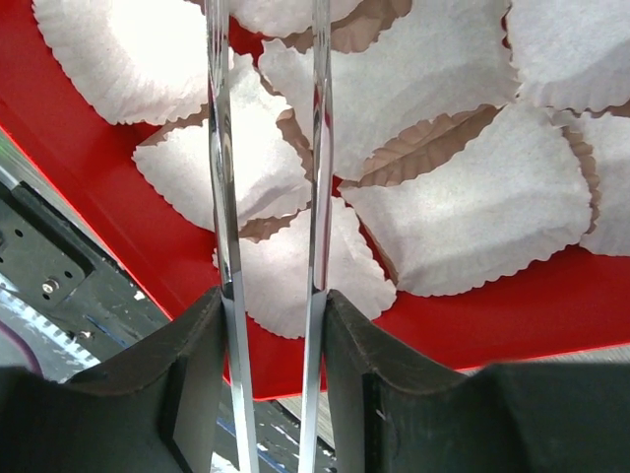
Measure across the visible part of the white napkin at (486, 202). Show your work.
Actual size ≈ 8.5 cm
Edges: (386, 254), (574, 158)
Size in the image = √((574 - 386)² + (254 - 158)²) = 211 px
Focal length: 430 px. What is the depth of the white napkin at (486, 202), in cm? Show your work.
Distance = focal length · actual size / size in the image = 430 · 8.5 / 211 = 17.3 cm
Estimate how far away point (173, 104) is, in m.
0.182
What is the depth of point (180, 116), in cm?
17.6
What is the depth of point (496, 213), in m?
0.182
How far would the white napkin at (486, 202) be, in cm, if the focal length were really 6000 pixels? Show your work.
Distance = focal length · actual size / size in the image = 6000 · 8.5 / 211 = 241.7 cm
